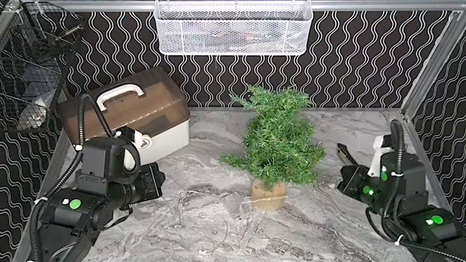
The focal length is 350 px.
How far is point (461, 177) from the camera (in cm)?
98.9
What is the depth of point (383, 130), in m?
1.18
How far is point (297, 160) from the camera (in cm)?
78.8
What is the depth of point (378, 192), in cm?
65.8
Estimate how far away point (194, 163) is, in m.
1.09
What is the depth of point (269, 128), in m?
0.72
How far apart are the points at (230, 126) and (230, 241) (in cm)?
40.4
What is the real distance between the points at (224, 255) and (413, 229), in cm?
48.8
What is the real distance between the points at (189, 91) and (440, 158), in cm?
82.6
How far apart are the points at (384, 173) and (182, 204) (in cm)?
57.0
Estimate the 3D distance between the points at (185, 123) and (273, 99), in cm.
37.2
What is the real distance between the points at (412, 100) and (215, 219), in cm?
79.0
